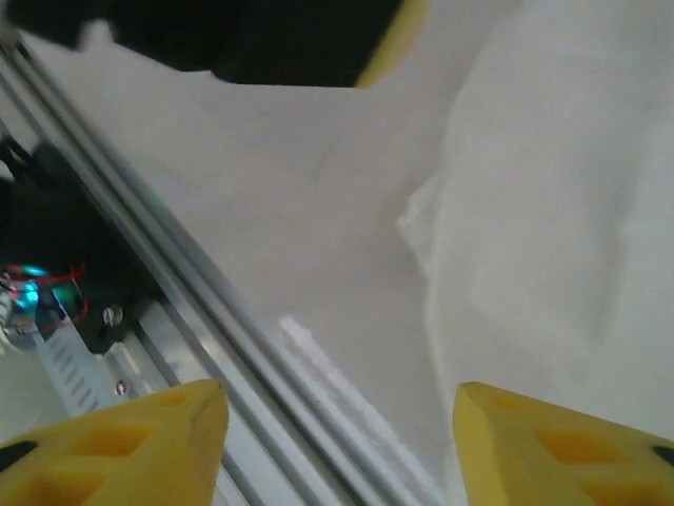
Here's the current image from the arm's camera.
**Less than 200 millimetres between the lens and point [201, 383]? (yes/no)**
yes

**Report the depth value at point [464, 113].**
Point [464, 113] sits about 231 millimetres away.

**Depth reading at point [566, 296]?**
Looks like 197 millimetres.

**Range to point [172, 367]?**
Approximately 276 millimetres.

